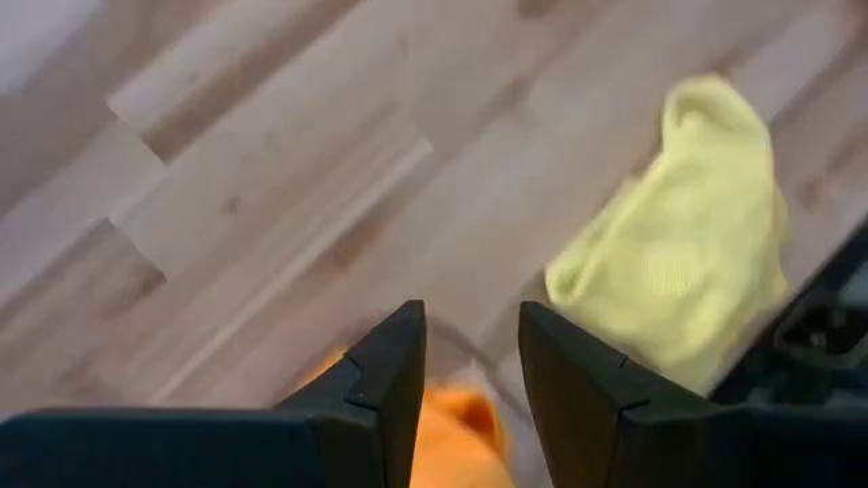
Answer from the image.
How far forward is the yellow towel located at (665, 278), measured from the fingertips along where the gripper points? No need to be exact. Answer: Estimated 12 centimetres.
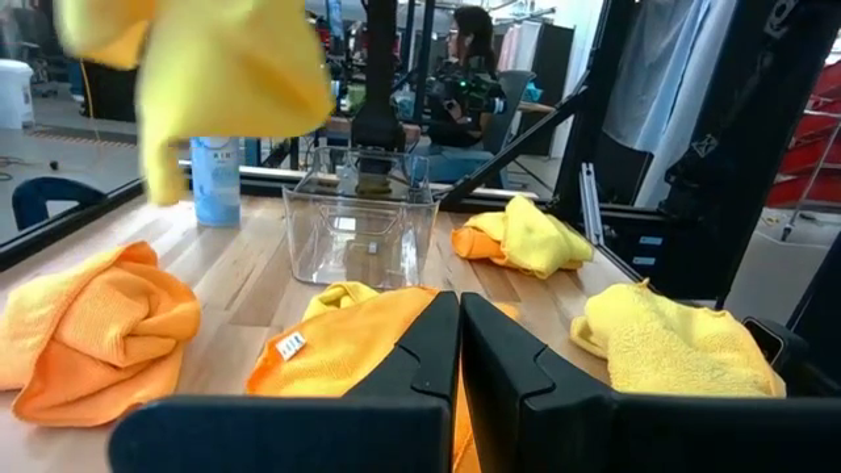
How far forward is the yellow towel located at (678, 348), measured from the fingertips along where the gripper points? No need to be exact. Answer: Estimated 17 centimetres.
